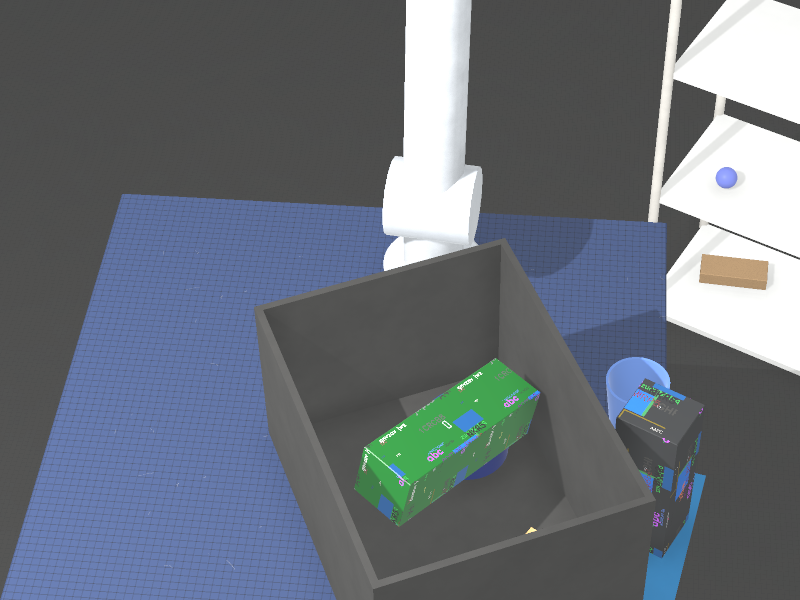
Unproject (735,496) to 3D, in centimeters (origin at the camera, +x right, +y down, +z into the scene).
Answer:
(60.2, 35.2, 326.0)

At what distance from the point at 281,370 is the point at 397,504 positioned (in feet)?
0.62

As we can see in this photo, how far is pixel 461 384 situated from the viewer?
6.695ft

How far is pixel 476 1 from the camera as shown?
4268 millimetres

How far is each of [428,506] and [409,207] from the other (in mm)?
367

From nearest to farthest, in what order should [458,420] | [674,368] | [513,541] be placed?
1. [513,541]
2. [458,420]
3. [674,368]

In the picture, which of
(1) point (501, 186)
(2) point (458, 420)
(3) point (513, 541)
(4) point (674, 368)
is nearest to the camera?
(3) point (513, 541)

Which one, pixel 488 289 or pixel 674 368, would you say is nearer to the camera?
pixel 488 289

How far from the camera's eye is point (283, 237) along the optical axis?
2.40 meters

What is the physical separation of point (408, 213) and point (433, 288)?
0.15 meters

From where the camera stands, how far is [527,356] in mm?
2091

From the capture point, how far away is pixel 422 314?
210.9 cm

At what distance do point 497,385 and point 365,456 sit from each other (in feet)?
0.62

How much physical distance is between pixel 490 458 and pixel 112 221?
1897 millimetres

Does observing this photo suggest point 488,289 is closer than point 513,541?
No

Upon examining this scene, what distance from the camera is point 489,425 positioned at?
200.2 centimetres

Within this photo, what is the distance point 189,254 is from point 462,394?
52.3 centimetres

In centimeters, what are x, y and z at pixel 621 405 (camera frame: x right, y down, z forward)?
(25.3, 12.0, 207.4)

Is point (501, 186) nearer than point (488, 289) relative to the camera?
No

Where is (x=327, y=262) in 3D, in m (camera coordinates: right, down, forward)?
(-0.094, -0.049, 2.369)

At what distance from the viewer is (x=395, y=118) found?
398.9 cm

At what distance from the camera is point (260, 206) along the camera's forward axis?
244.4 centimetres

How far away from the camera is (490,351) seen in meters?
2.20
